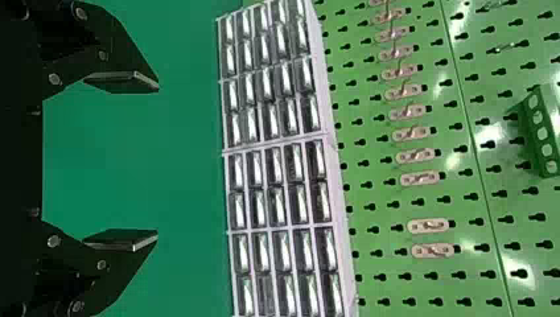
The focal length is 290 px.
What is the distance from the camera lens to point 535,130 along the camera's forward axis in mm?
528

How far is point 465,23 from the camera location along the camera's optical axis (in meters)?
0.624

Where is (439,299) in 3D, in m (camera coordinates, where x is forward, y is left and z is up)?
(0.570, -0.318, -0.279)

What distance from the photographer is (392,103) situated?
650 mm

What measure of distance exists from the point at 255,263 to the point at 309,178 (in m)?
0.192

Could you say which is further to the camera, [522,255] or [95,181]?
[522,255]

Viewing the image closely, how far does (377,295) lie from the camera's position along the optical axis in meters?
0.604

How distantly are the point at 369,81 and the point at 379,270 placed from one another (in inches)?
16.96

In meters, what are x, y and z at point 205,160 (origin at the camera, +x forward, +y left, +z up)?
(0.549, 0.146, 0.001)

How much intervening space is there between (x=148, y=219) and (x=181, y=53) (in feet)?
1.014

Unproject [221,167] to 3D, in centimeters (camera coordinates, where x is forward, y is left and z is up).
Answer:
(59.4, 12.5, -1.2)

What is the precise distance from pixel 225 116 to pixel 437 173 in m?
0.468

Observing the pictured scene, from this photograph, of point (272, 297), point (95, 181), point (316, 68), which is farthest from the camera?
point (316, 68)

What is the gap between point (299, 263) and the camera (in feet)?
1.700

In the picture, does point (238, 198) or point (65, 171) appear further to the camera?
point (238, 198)

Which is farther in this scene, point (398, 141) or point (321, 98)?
point (398, 141)

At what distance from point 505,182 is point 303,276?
43.7cm

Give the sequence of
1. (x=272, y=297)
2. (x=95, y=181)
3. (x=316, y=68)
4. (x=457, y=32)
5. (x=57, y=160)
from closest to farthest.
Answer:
(x=57, y=160) → (x=95, y=181) → (x=272, y=297) → (x=316, y=68) → (x=457, y=32)

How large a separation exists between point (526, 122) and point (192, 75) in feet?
2.157

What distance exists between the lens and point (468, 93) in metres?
0.601

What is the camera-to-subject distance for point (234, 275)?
21.83 inches

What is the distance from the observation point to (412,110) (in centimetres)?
63.3

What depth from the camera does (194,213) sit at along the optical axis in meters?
0.495
